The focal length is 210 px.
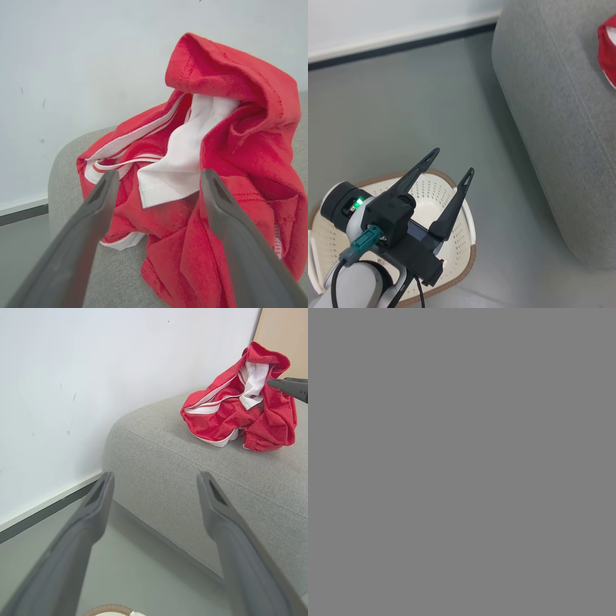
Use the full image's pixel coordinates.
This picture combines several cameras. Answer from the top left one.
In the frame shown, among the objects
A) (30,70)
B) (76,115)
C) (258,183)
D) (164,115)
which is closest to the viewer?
(258,183)

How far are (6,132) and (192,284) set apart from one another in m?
0.528

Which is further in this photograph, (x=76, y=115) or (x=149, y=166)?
(x=76, y=115)

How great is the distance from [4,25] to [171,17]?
1.024ft

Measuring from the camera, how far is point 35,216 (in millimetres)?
618

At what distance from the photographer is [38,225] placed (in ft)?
1.943

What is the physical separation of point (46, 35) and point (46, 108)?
14.6 cm

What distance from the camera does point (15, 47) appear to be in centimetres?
40.1

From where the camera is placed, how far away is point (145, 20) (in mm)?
438

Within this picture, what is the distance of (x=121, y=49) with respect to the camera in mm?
456

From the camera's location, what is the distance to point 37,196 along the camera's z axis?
59.6 cm

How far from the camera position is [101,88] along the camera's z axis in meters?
0.491

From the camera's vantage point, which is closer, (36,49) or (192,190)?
(192,190)

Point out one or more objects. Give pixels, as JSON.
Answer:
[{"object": "clothing", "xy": [235, 146]}]

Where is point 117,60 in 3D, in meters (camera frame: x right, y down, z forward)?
(-0.080, -0.202, 0.466)

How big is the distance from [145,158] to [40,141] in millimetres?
438

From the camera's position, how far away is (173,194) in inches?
5.30

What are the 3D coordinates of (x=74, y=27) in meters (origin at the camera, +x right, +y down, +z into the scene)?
(-0.149, -0.239, 0.411)
